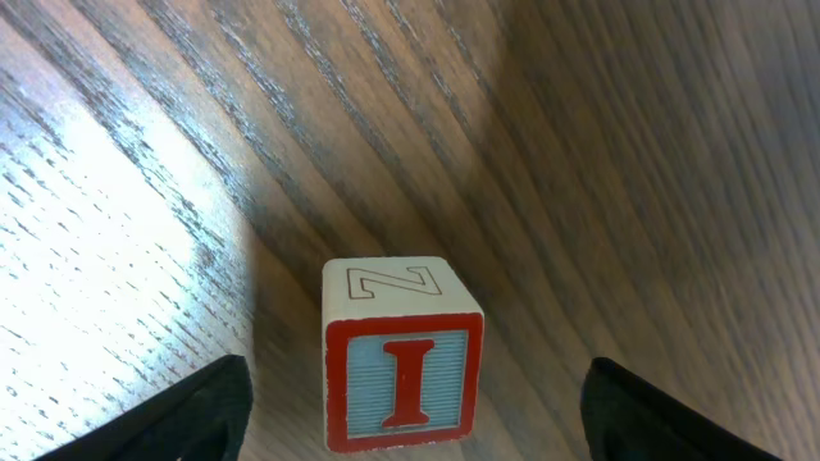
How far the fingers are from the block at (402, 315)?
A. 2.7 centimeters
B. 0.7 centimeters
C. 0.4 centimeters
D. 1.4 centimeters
A. 2.7 centimeters
